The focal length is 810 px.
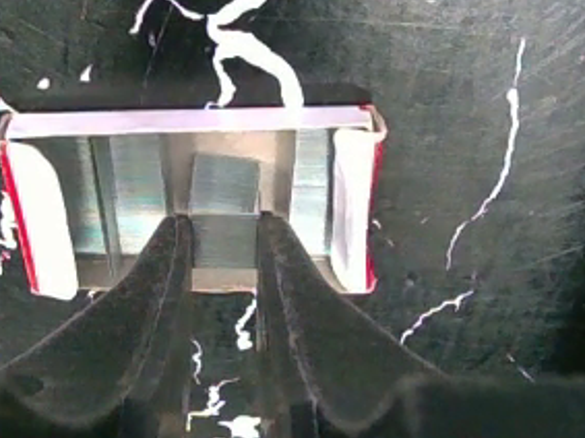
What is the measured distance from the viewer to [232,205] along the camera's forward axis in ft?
0.513

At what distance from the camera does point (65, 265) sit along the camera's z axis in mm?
158

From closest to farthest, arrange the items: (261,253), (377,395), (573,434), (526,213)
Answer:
(573,434) → (377,395) → (261,253) → (526,213)

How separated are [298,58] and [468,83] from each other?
0.103 ft

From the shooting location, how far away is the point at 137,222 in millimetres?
160

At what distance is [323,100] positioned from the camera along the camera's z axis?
0.150 meters

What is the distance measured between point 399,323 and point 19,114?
95 mm

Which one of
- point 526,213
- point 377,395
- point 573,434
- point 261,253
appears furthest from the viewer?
point 526,213

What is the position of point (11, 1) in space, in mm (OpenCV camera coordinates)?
(-49, -38, 134)

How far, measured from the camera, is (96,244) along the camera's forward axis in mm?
160

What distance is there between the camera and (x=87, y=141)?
0.477ft

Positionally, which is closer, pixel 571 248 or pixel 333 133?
pixel 333 133

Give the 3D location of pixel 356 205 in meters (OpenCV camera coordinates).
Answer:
(0.012, -0.003, 0.153)

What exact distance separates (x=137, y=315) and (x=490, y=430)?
0.069 m

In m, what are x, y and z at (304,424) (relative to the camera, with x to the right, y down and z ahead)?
(0.001, 0.014, 0.059)

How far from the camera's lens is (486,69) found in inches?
5.78

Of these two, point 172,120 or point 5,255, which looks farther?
point 5,255

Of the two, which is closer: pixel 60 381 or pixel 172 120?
pixel 60 381

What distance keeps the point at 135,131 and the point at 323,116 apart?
34 mm

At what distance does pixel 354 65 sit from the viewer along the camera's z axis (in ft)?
0.476

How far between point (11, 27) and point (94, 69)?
0.053 feet

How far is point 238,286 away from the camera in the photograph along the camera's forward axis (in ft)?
0.548
